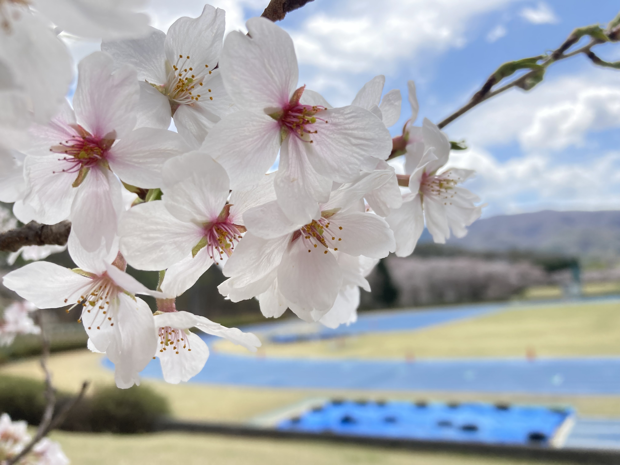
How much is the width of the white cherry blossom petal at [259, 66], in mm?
14 mm
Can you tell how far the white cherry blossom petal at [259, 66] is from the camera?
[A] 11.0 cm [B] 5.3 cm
A
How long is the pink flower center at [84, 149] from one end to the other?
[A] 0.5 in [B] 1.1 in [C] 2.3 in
A
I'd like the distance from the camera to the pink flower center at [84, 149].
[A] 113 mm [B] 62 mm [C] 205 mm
A
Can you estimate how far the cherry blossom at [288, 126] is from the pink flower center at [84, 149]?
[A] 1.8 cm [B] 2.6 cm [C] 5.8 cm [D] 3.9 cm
D
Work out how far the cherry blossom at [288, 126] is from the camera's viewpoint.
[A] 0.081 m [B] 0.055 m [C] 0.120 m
C
